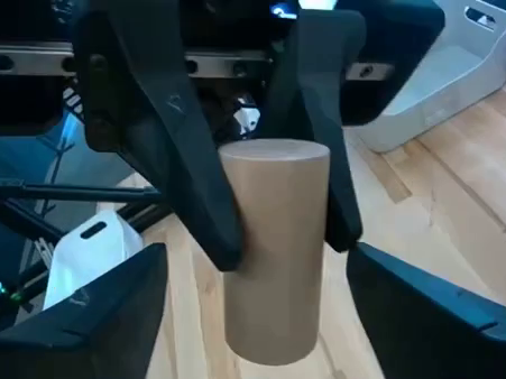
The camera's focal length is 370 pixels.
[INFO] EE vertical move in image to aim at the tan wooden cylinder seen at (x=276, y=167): up
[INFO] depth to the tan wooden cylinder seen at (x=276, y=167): 9.0 centimetres
